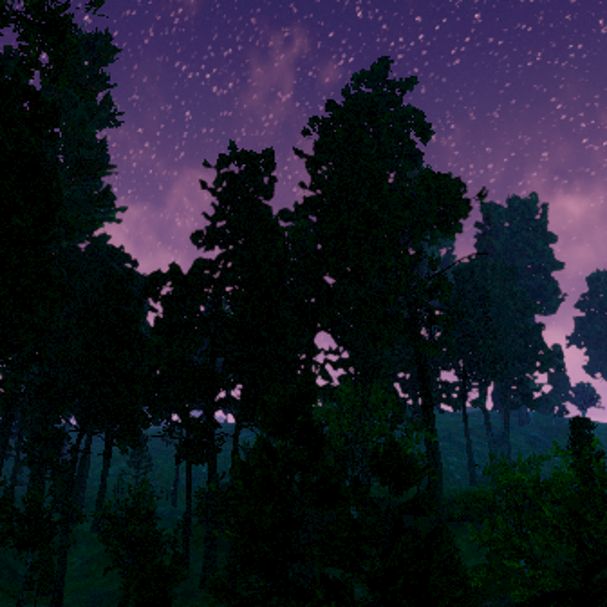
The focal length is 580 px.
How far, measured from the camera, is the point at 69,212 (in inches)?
2692

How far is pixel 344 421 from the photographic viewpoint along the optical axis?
48.6 m

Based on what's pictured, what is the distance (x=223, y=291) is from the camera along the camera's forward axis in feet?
169

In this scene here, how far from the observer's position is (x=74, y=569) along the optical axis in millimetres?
48509

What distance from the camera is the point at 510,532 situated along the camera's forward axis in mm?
19597

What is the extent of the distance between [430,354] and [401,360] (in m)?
20.6

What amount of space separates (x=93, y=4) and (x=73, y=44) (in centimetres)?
252

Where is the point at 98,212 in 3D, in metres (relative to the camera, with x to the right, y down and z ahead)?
(-27.39, -12.13, 74.05)

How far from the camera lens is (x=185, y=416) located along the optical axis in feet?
161

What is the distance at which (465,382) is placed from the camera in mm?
83292

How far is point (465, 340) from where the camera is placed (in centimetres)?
8304

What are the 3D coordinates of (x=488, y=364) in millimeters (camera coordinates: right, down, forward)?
(24306, 8099, 81183)

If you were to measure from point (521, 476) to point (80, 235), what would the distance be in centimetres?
6331

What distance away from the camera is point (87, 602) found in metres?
38.8

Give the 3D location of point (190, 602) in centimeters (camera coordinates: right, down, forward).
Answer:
(-749, 1956, 3735)
